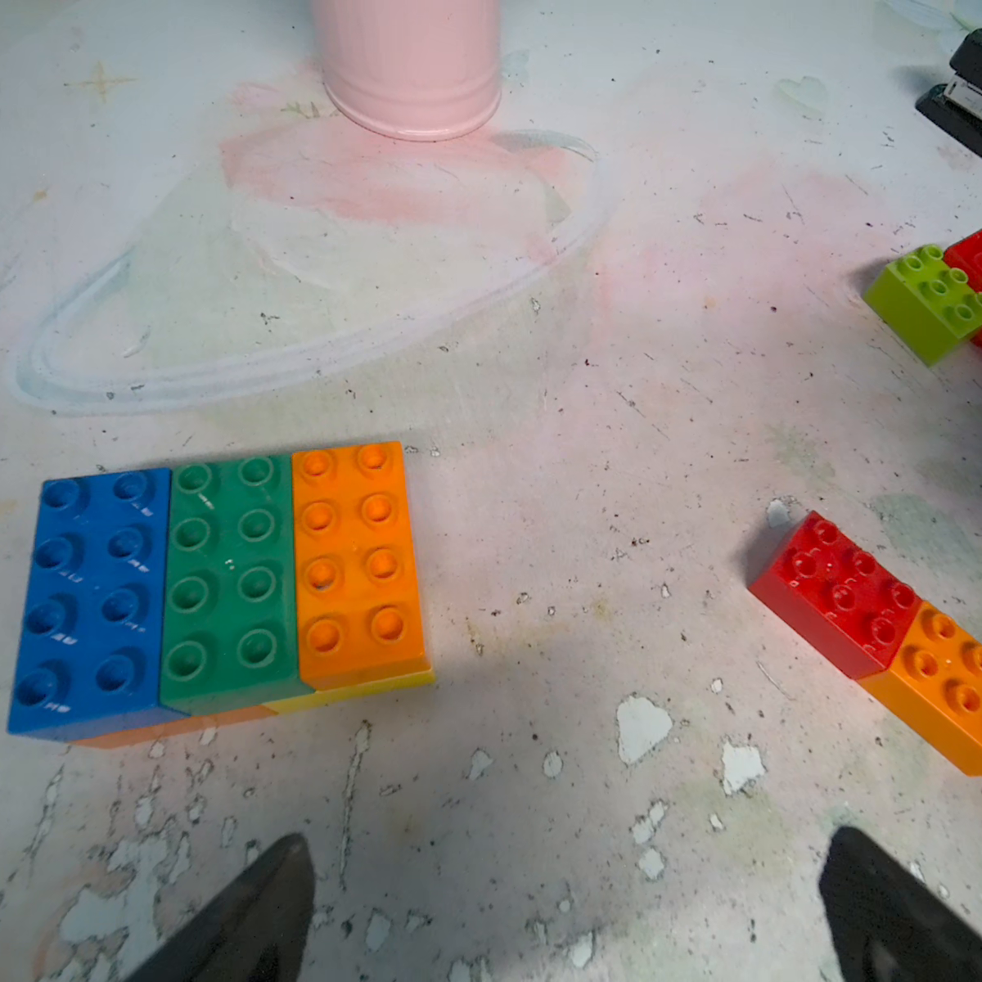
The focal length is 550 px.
Question: Measuring horizontal pixel position from the image's left edge, is the blue brick at pixel (87, 673) nearer to that edge than the block at pixel (960, 697)?
[A] yes
[B] no
Answer: [A] yes

Question: Turn the picture upside down. Is the blue brick at pixel (87, 673) now to the left or right of the block at pixel (960, 697)?
[A] left
[B] right
Answer: [B] right

